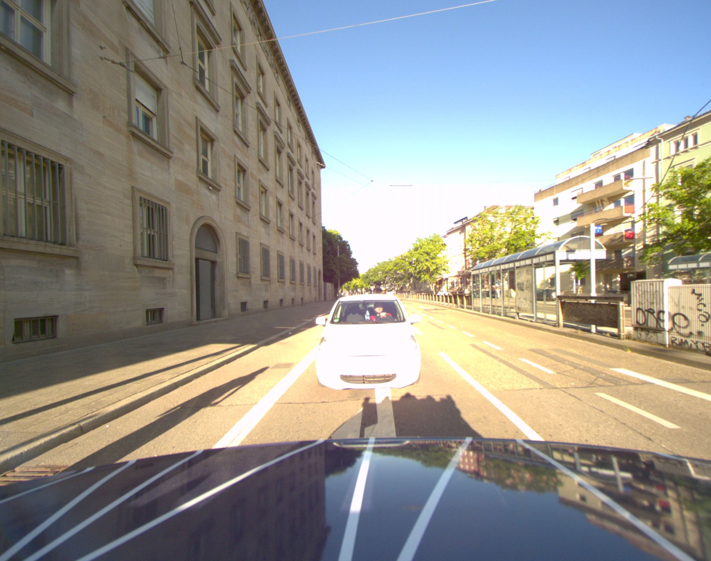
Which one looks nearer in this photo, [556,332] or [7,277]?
[7,277]

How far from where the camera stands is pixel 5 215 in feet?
21.1

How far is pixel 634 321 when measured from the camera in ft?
20.6

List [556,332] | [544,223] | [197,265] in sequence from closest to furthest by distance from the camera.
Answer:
[556,332] → [197,265] → [544,223]

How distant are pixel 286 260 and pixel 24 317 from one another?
18.5 m

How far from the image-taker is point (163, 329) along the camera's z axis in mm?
10409

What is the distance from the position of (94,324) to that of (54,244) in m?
2.16

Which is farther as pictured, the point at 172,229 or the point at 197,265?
the point at 197,265

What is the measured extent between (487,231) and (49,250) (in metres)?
42.3

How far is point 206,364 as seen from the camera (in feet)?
22.3

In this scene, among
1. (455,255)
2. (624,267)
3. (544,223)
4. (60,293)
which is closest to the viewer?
(60,293)

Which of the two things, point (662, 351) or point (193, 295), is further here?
point (193, 295)

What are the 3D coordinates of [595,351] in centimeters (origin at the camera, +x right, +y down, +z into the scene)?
(585, 173, 652)

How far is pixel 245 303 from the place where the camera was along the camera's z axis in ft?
55.8

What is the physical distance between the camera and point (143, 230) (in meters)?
9.72

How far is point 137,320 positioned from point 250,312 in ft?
26.1

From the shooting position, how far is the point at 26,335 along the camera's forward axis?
6661 millimetres

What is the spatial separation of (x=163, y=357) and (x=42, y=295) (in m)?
2.79

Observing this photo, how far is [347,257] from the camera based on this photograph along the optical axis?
62.0 metres

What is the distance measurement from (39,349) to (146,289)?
334cm

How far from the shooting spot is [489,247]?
39.9 m

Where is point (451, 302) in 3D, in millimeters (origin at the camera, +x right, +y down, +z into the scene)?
(7808, 1838, 22583)

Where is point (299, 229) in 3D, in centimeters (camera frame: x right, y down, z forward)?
(-549, -506, 2933)
